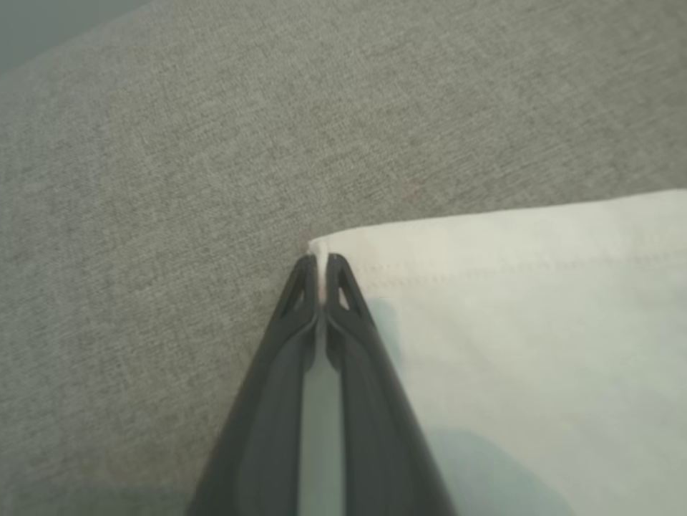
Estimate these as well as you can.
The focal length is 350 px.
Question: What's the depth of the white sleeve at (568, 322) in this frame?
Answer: 3.8 inches

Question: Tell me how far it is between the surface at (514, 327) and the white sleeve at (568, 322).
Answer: 0.5 inches

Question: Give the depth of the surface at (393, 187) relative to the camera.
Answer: 4.1 inches

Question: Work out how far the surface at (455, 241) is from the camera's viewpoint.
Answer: 4.0 inches

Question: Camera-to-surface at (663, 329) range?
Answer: 3.7 inches

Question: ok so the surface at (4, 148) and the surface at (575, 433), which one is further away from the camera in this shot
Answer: the surface at (4, 148)

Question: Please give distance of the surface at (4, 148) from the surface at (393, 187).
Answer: 5.6 inches

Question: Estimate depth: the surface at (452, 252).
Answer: 4.0 inches

